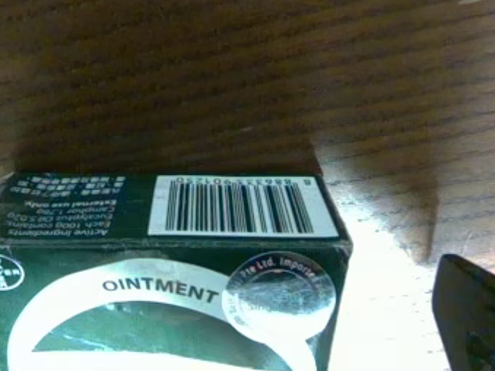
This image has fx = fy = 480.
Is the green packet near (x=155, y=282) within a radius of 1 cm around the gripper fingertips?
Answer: No.
